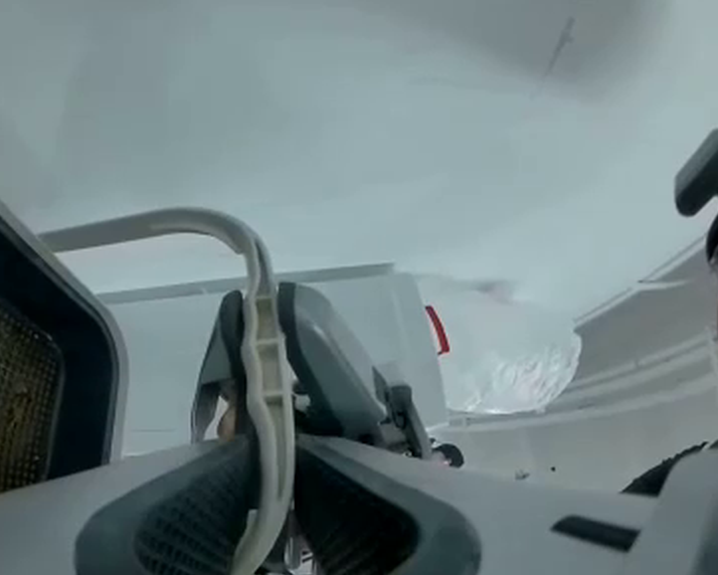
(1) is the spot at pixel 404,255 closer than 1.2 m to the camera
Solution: Yes.
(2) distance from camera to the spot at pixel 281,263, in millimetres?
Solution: 489 mm.
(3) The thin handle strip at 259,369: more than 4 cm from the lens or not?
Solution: Yes.
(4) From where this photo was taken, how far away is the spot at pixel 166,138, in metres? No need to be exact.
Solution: 0.24 m.
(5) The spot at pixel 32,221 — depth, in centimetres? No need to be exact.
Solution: 24 cm.
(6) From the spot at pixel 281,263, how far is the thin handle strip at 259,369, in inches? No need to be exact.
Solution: 16 in.
